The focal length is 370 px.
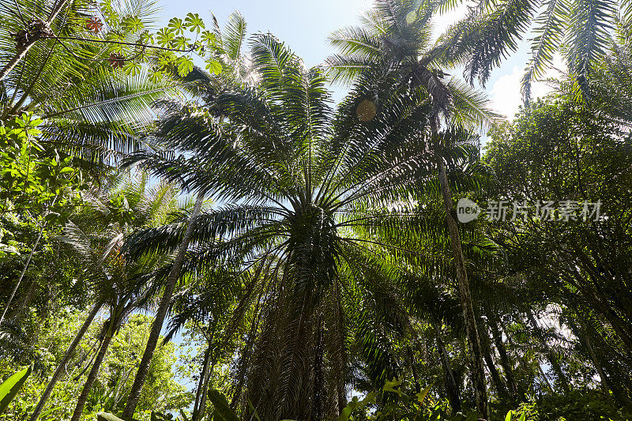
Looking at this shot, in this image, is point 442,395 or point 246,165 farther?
point 442,395

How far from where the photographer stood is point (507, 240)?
10227 mm

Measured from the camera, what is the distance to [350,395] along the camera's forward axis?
346 inches

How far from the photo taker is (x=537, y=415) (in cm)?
562

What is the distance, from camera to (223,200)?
26.1 feet

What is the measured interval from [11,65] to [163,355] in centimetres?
2099

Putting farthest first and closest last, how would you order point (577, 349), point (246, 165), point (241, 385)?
point (577, 349), point (246, 165), point (241, 385)

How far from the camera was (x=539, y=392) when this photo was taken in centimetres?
1282

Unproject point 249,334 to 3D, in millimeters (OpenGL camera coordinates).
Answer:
(-1220, -2266, -6719)

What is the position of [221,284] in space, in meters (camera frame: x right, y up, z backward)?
(-2.04, -1.61, -7.95)

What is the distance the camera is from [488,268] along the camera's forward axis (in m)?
8.09

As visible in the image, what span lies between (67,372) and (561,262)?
18633 mm

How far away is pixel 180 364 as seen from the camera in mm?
20016

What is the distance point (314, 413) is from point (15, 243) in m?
4.95

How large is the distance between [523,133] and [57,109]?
33.6 feet

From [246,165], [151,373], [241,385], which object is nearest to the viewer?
[241,385]

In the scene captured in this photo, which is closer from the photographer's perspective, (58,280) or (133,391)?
(133,391)

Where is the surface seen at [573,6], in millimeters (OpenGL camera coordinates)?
(5335, 4215, -7605)

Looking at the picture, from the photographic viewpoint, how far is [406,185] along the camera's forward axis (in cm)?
800

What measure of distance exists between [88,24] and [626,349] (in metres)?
13.5

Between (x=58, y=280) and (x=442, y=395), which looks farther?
(x=442, y=395)

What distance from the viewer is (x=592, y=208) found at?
824cm

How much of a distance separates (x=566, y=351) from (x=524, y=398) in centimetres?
450
